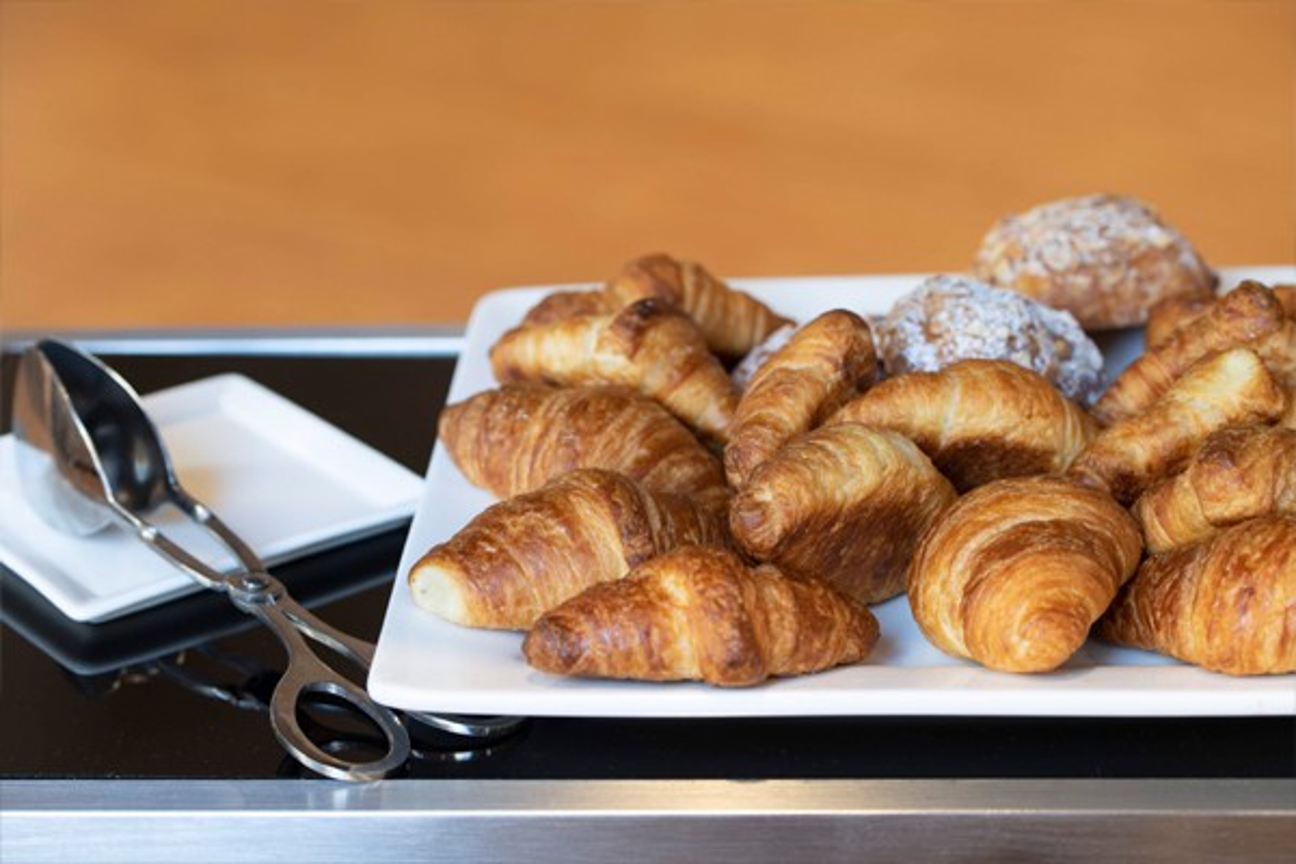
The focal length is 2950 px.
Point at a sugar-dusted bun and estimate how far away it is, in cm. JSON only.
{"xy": [1094, 258], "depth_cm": 108.1}
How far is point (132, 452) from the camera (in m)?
1.032
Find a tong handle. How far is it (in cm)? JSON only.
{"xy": [316, 681], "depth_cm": 90.7}
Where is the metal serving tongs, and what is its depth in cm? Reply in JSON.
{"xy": [139, 478], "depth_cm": 102.6}
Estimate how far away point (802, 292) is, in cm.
114.0
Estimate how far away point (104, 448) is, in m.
1.028
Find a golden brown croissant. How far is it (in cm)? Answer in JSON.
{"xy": [700, 625], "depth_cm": 84.0}
